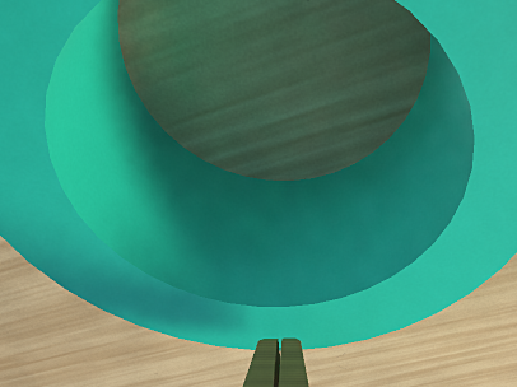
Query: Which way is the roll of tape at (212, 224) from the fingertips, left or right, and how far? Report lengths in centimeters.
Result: left: 1.9 cm
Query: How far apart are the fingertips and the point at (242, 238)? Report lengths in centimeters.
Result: 3.3 cm
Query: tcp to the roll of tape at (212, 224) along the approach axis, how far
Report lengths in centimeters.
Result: 3.2 cm
